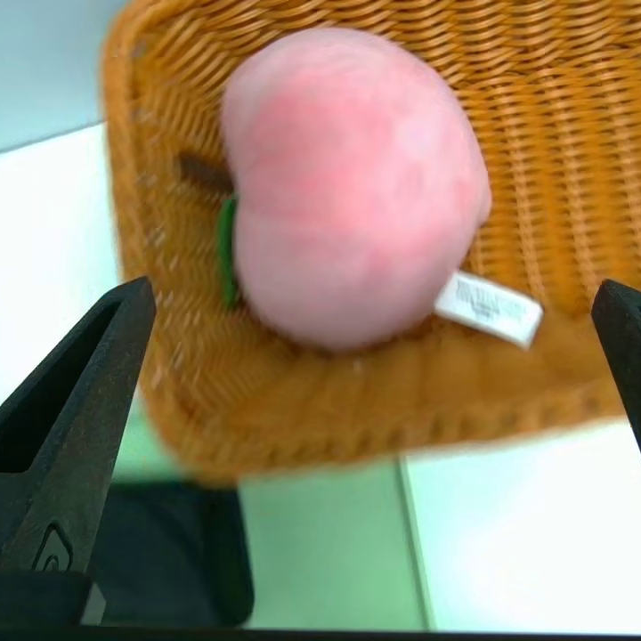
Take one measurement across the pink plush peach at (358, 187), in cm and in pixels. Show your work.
Actual span ≈ 10.1 cm
Edge pixels: (235, 198), (487, 176)
Span in the image = √((487 - 235)² + (198 - 176)²) = 253 px
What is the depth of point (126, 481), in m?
0.304
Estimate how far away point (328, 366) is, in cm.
25.6
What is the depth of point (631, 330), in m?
0.105
